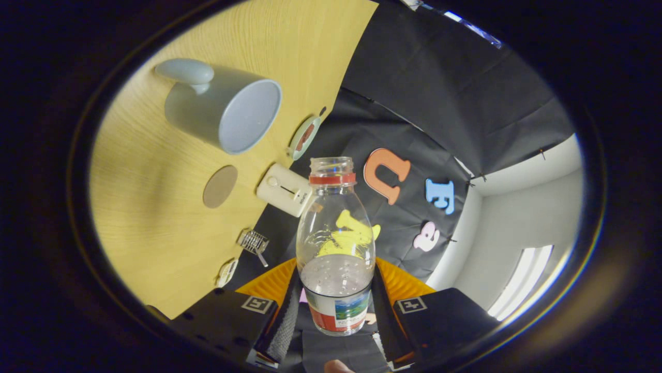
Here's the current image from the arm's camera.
- the coaster at (x=220, y=186) depth (from camera): 278 mm
- estimated depth of the cup at (x=223, y=109): 67 mm
- pixel (x=287, y=253) depth (from camera): 800 mm
- camera depth of the small round dish at (x=305, y=137): 576 mm
- the coaster at (x=220, y=186) to the small round dish at (x=305, y=137) straight line: 387 mm
